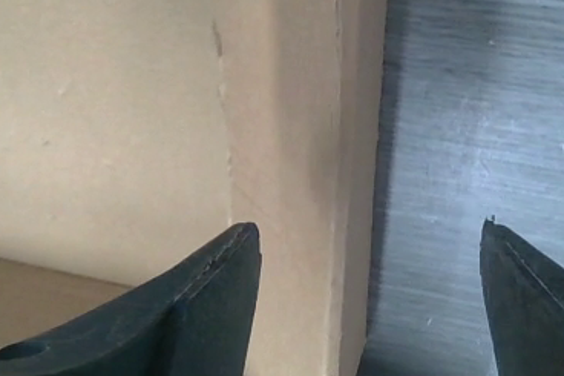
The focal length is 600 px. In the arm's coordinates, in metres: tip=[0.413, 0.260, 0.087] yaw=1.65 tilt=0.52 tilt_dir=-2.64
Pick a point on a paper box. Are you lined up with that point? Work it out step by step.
Paper box: at (138, 42)
Where the gripper would land: (414, 133)
Gap right in the image ≈ -0.103 m
Gap up in the image ≈ 0.029 m
Image right, in the arm's axes = (cos(yaw), sin(yaw)) = (cos(1.65), sin(1.65)) = (-0.079, 0.997)
Image up, in the arm's axes = (-sin(yaw), cos(yaw)) = (-0.997, -0.079)
Move = gap right × image right + gap up × image up = -0.103 × (-0.079, 0.997) + 0.029 × (-0.997, -0.079) = (-0.021, -0.105) m
New position = tip + move = (0.413, 0.260) + (-0.021, -0.105) = (0.392, 0.155) m
Length of the move = √((-0.021)² + (-0.105)²) = 0.107 m
Lined up (within 0.02 m)? 0.107 ≥ 0.02, so no
